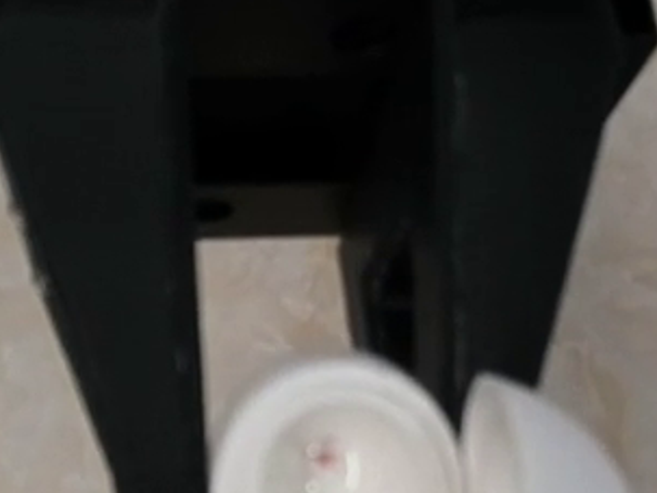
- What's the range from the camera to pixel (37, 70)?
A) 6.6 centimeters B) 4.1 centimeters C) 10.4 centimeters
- C
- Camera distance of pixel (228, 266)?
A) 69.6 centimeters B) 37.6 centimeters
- B
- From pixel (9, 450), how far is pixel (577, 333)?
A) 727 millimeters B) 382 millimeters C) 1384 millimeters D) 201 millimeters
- D
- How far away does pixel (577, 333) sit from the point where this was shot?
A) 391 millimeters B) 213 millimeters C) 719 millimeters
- A
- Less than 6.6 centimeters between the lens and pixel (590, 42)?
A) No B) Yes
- A
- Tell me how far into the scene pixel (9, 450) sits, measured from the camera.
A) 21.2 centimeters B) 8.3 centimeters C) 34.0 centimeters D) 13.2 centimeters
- C
